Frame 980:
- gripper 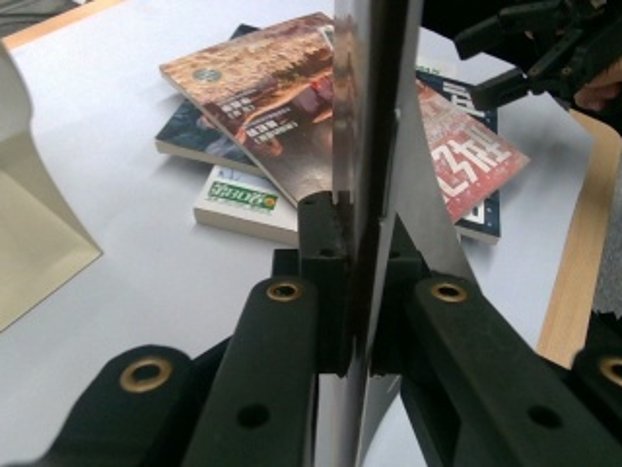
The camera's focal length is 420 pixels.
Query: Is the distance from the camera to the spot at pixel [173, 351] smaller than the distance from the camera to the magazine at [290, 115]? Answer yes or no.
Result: yes
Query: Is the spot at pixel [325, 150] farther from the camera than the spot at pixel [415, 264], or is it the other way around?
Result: Comparing the spot at pixel [415, 264] and the spot at pixel [325, 150], the more distant object is the spot at pixel [325, 150].
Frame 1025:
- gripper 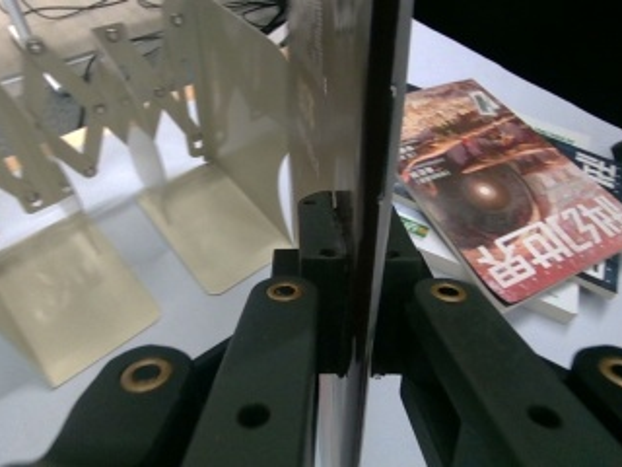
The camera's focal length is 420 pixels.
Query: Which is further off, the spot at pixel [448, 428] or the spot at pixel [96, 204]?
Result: Between the spot at pixel [96, 204] and the spot at pixel [448, 428], the one that lies farther from the camera is the spot at pixel [96, 204].
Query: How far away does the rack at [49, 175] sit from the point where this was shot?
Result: The distance from the camera to the rack at [49, 175] is 333 mm.
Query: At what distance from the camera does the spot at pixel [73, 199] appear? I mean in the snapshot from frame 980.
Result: The camera is separated from the spot at pixel [73, 199] by 300 mm.
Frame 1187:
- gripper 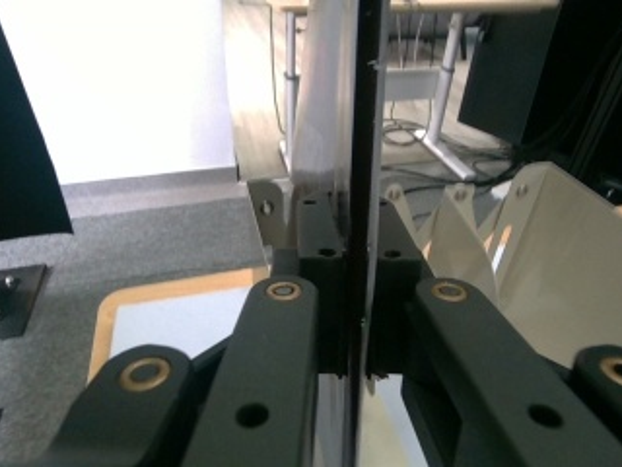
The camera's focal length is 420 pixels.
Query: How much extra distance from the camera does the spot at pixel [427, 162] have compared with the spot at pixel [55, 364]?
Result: The spot at pixel [427, 162] is farther from the camera than the spot at pixel [55, 364] by 998 mm.
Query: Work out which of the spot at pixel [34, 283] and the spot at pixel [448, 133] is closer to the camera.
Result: When the spot at pixel [34, 283] and the spot at pixel [448, 133] are compared by distance to the camera, the closer is the spot at pixel [34, 283].
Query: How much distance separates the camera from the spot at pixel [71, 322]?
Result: From the viewpoint of this photo, the spot at pixel [71, 322] is 1203 mm away.
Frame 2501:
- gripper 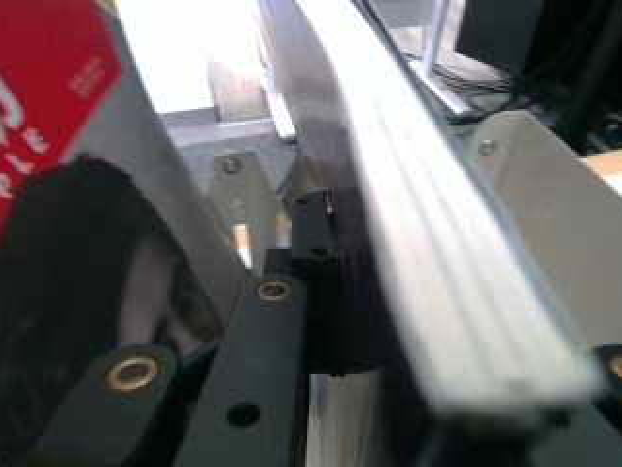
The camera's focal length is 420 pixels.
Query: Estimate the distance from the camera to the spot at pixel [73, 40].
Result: The camera sees the spot at pixel [73, 40] at a depth of 134 mm.
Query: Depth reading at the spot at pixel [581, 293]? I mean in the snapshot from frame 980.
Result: Looking through the camera, the spot at pixel [581, 293] is about 326 mm away.
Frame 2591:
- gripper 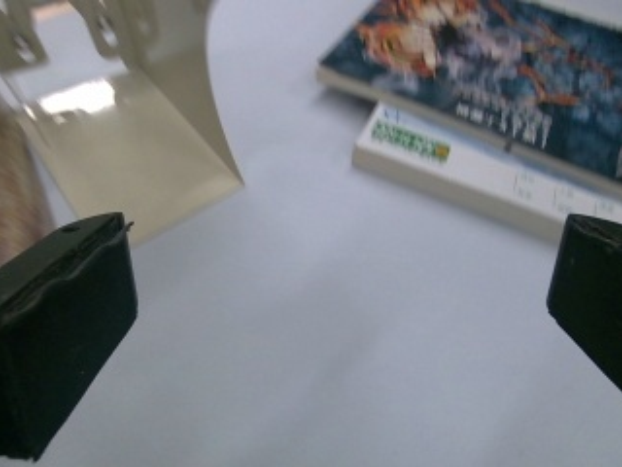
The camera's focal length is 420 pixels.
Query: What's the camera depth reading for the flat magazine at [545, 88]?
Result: From the lens, the flat magazine at [545, 88] is about 281 mm away.
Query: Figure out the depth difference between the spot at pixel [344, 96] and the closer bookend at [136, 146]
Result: With the bookend at [136, 146] set to zero depth, the spot at pixel [344, 96] sits at 41 mm.
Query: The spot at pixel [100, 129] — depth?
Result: From the lens, the spot at pixel [100, 129] is about 264 mm away.
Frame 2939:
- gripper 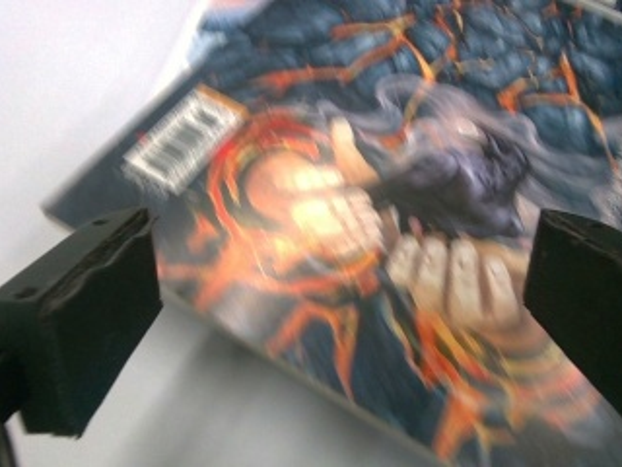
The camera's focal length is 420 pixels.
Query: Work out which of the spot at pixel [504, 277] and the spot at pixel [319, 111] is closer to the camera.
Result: In the depth comparison of the spot at pixel [504, 277] and the spot at pixel [319, 111], the closer one is the spot at pixel [504, 277].
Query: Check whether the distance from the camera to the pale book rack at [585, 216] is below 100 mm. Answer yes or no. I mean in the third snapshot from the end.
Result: no
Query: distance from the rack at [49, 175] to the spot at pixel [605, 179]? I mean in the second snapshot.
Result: The vector from the rack at [49, 175] to the spot at pixel [605, 179] has a length of 523 mm.
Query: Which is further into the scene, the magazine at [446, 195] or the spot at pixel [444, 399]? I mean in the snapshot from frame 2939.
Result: Seen from the camera, of the magazine at [446, 195] and the spot at pixel [444, 399] the further one is the magazine at [446, 195].
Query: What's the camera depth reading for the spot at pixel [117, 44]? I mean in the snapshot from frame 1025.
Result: The spot at pixel [117, 44] lies at roughly 298 mm from the camera.
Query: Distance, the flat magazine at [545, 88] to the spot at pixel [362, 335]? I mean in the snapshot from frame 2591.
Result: The flat magazine at [545, 88] and the spot at pixel [362, 335] are 214 mm apart.
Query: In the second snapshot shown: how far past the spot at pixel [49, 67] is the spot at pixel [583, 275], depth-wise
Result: Measured from the camera, the spot at pixel [583, 275] sits behind the spot at pixel [49, 67] by 67 mm.
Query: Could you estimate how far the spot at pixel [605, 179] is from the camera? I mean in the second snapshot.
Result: By my estimate, the spot at pixel [605, 179] is 433 mm from the camera.
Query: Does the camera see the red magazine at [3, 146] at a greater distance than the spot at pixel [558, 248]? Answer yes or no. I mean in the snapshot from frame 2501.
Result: no
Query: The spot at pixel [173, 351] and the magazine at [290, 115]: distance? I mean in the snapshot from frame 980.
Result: The distance of the spot at pixel [173, 351] from the magazine at [290, 115] is about 291 mm.
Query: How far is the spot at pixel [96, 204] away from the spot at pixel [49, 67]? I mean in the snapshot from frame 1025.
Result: From the spot at pixel [96, 204] to the spot at pixel [49, 67] it is 135 mm.
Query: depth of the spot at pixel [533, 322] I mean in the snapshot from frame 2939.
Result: The distance between the lens and the spot at pixel [533, 322] is 118 mm.
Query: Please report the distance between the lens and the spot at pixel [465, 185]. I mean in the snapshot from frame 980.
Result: Looking through the camera, the spot at pixel [465, 185] is about 312 mm away.
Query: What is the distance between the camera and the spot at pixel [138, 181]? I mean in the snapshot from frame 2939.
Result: The camera's distance to the spot at pixel [138, 181] comes out to 130 mm.
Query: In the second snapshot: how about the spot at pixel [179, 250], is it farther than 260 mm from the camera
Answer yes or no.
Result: yes
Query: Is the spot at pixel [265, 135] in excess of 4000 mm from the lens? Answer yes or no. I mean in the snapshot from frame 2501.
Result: no
